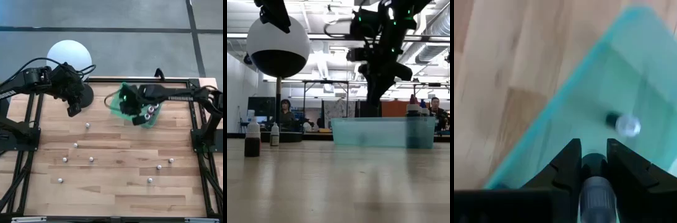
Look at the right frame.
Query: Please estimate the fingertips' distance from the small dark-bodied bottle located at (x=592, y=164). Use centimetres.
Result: 1.7
